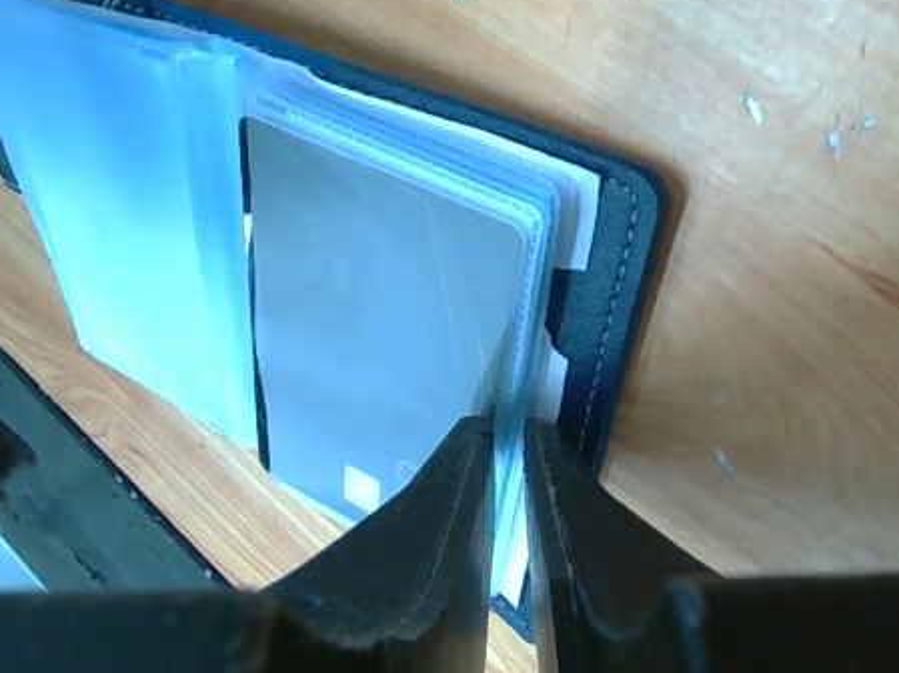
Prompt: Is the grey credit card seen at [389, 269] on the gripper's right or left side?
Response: left

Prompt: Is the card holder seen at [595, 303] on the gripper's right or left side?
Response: right

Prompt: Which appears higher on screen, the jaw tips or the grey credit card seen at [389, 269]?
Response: the grey credit card seen at [389, 269]

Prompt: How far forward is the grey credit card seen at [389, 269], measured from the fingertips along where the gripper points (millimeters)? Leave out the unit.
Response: 20

